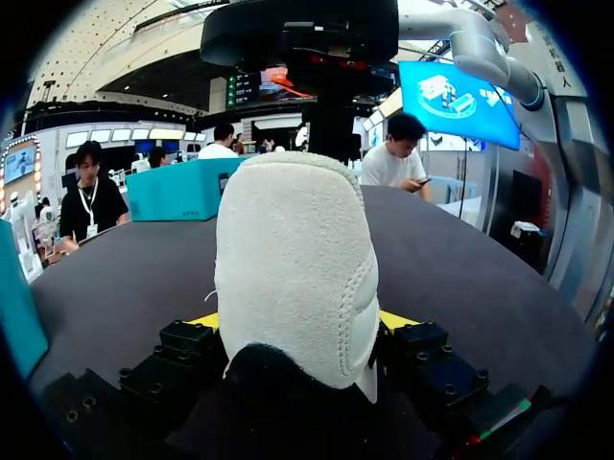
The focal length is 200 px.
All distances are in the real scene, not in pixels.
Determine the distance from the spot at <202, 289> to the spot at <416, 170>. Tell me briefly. That's roughly 143.1 cm.
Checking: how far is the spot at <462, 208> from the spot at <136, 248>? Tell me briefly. It's about 221.6 cm.
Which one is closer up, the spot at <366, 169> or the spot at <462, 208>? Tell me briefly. That's the spot at <366, 169>.
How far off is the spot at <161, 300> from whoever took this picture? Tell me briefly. Maybe 16.3 cm.
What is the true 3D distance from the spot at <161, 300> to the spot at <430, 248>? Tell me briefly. 36.6 cm
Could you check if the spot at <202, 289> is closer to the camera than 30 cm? Yep.
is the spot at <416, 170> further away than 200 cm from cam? Nope.
